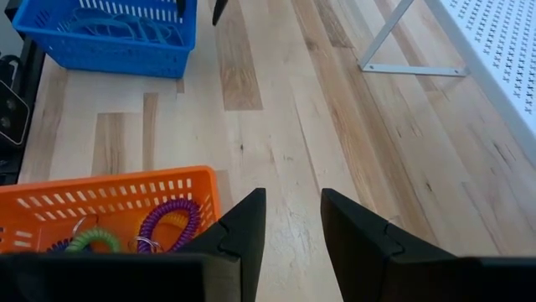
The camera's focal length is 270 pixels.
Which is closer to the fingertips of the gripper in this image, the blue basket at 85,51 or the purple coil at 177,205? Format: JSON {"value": "purple coil"}
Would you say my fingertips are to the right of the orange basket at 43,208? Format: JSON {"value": true}
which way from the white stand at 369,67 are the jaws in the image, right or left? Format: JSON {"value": "left"}
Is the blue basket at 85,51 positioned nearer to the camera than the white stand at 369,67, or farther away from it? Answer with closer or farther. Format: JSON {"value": "closer"}
